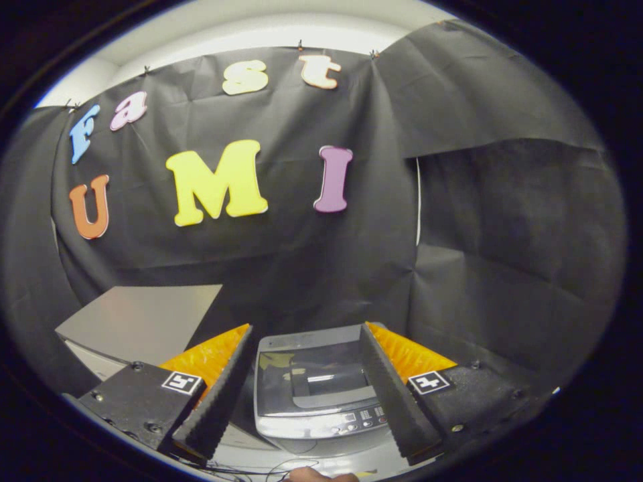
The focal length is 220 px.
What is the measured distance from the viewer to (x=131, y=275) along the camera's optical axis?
66.2cm

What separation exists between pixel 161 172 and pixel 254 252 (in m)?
0.523

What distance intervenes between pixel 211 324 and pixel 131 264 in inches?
26.23

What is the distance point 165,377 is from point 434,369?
0.410ft

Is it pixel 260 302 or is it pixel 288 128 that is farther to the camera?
pixel 260 302

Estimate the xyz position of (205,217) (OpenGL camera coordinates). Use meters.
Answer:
(-0.419, 0.101, -0.698)

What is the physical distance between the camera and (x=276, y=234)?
799mm

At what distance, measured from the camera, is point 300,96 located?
2.094 feet

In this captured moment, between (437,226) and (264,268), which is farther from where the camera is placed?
(264,268)

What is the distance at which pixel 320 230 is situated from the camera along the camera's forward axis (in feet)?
2.776

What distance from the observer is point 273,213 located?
0.769 meters

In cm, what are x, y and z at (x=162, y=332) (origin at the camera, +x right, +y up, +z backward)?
(-26.5, -17.6, -25.4)

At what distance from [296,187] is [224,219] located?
295mm

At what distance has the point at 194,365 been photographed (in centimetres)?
7.6

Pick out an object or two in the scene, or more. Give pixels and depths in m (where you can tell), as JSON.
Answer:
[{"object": "small grey top-loading washing machine", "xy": [311, 394]}, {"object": "black cloth wall", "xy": [345, 268], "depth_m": 0.925}]

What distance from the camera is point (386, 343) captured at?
11.3cm

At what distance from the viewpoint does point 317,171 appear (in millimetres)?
762
